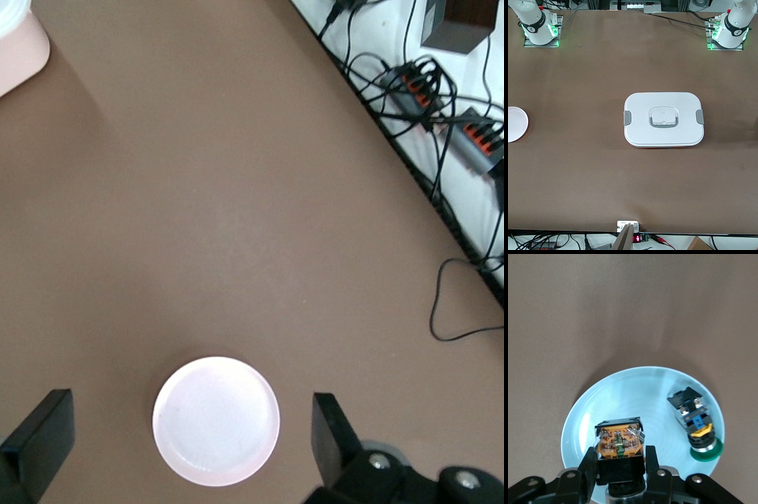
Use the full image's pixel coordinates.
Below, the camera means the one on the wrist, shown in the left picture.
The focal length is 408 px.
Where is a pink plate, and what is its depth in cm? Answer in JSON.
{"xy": [216, 420], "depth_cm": 60.3}
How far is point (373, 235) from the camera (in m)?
0.64
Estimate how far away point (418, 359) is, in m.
0.63
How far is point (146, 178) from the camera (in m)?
0.64
